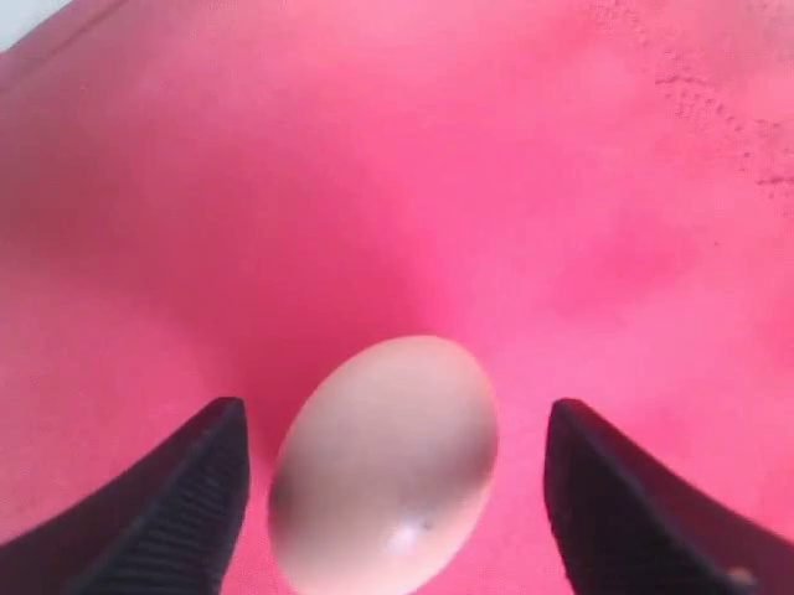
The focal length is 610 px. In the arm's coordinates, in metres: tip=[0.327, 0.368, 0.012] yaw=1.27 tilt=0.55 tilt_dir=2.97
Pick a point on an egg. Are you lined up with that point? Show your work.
Egg: pixel (385, 466)
Where the gripper would land: (402, 443)
Gap right in the picture ≈ -0.002 m
Gap up in the picture ≈ -0.003 m
Picture right, in the arm's axes = (cos(yaw), sin(yaw)) = (cos(1.27), sin(1.27)) = (0.296, 0.955)
Picture up, in the arm's axes = (-sin(yaw), cos(yaw)) = (-0.955, 0.296)
Move = gap right × picture right + gap up × picture up = -0.002 × (0.296, 0.955) + (-0.003) × (-0.955, 0.296) = (0.002, -0.003) m
New position = tip + move = (0.327, 0.368) + (0.002, -0.003) = (0.329, 0.365) m
Distance to move = √(0.002² + (-0.003)²) = 0.004 m
Lined up (within 0.02 m)? 0.004 < 0.02, so yes
